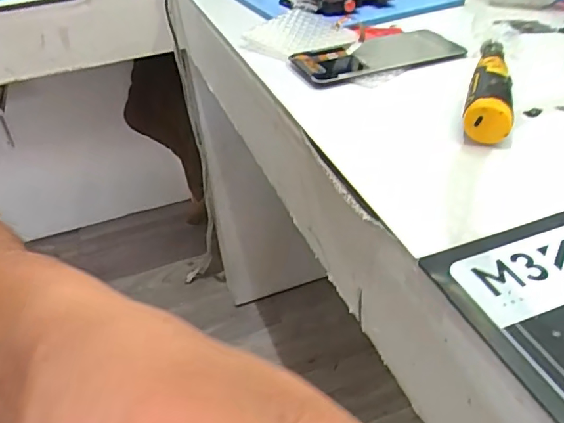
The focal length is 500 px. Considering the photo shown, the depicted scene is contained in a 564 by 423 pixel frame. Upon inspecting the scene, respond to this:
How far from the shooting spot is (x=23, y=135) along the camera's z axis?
1.269 metres

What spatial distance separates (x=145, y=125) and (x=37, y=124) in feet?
0.868

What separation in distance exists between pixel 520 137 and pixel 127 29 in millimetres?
660

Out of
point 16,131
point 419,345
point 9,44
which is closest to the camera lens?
point 419,345

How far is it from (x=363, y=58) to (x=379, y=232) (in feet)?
0.785

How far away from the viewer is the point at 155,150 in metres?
1.372

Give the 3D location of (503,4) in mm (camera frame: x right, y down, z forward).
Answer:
(250, -234, 566)

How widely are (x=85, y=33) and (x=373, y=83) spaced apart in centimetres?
54.3

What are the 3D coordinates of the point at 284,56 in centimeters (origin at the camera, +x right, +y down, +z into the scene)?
(0.3, -15.6, 50.2)

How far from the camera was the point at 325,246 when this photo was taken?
412mm

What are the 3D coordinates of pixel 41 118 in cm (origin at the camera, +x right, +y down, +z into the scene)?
(-60.6, -23.4, 126.2)

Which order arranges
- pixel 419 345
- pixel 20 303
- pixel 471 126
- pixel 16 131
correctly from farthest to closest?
pixel 16 131 > pixel 471 126 > pixel 419 345 > pixel 20 303

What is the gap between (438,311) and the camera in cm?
25.6

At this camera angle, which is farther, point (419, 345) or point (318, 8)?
point (318, 8)

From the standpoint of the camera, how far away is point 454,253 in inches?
10.38

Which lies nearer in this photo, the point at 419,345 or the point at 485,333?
the point at 485,333

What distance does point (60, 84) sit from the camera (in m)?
1.233

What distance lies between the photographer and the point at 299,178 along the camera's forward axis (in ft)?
1.400

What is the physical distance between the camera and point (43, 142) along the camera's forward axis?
129.5cm

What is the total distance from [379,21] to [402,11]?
0.129ft

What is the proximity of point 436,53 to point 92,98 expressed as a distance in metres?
1.038

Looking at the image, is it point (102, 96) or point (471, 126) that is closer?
point (471, 126)

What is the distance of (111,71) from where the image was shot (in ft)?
4.119
